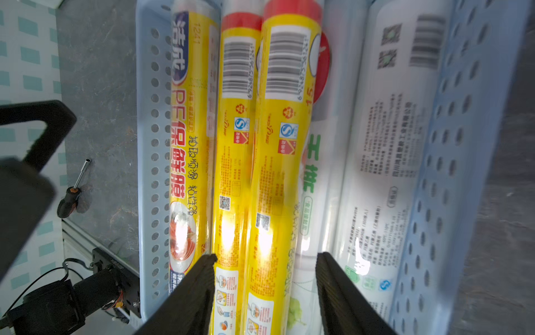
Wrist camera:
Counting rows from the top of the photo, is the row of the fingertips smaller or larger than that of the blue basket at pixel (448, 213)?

larger

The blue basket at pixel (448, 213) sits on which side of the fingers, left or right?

right

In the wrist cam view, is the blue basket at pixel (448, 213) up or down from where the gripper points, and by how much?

up: 0.023 m

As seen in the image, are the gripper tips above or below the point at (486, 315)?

above

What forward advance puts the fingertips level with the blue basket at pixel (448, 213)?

0.014 m

